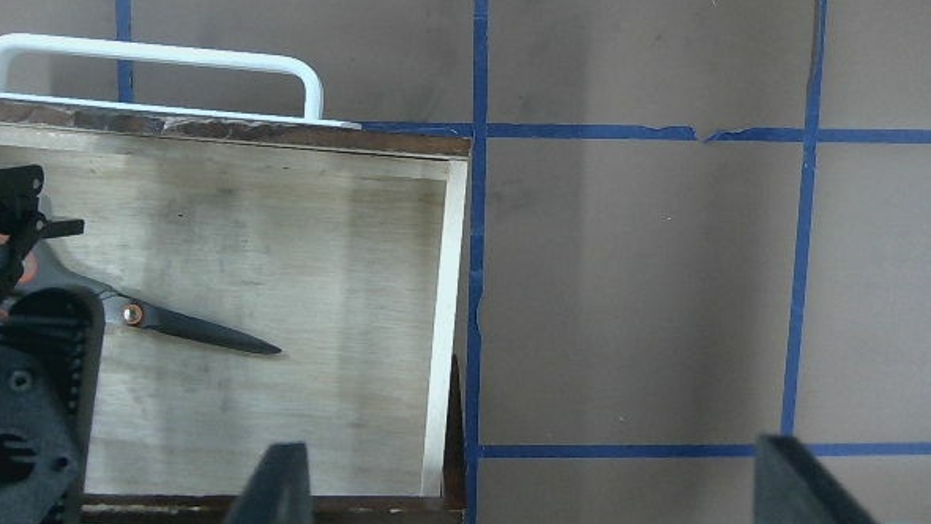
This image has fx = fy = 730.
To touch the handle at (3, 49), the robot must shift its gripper two hundred forty-three millimetres left, one hundred six millimetres up and two hundred nine millimetres forward.
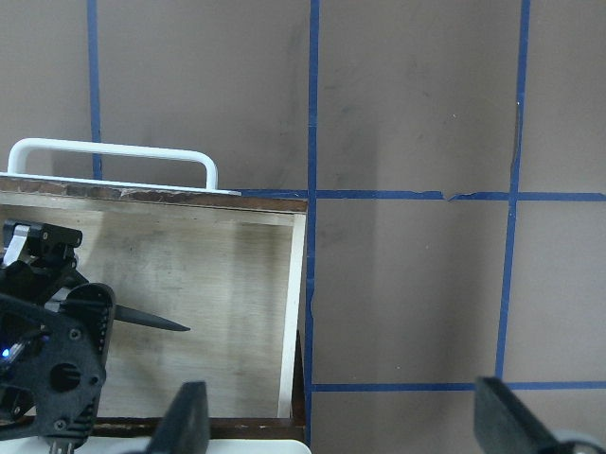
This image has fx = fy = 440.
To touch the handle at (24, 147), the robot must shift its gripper two hundred thirty-nine millimetres left, one hundred five millimetres up and two hundred three millimetres forward.
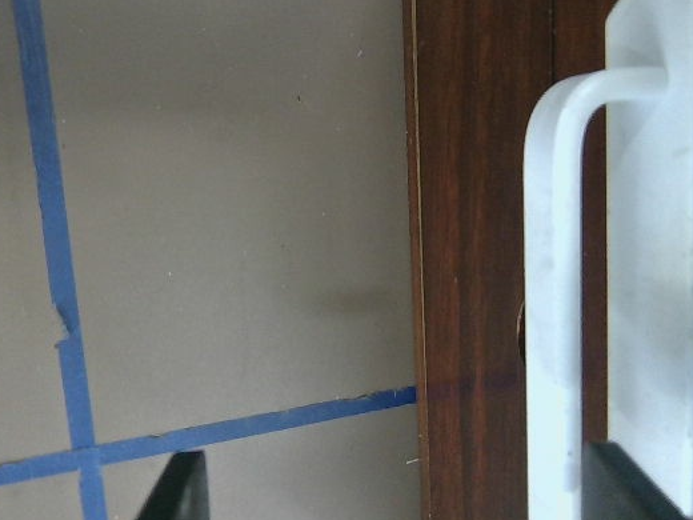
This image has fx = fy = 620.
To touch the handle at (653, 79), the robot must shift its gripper fifty-eight millimetres right, ninety-five millimetres up and ten millimetres back.
